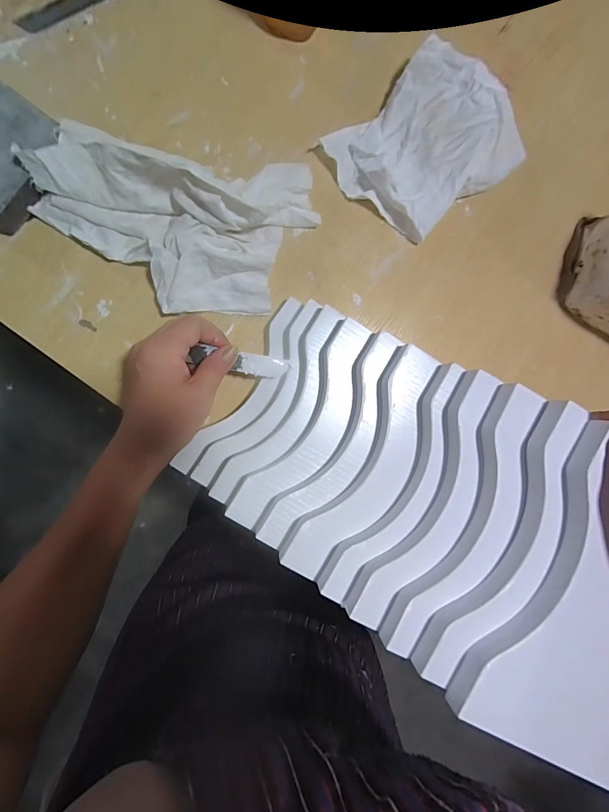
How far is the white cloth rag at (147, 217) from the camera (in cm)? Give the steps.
Endpoints: (19, 161), (320, 218)
Physical span ≈ 26.1 cm
Span in the image = sqrt((320 - 19)^2 + (218 - 161)^2) = 306 px
Focal length ≈ 360 px
Depth = focal length * physical span / span in the image = 360 * 26.1 / 306 = 30.7 cm
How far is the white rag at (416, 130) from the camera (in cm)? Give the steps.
Endpoints: (345, 196), (484, 63)
Physical span ≈ 18.5 cm
Span in the image = sqrt((484 - 345)^2 + (196 - 63)^2) = 192 px
Depth = focal length * physical span / span in the image = 360 * 18.5 / 192 = 34.7 cm
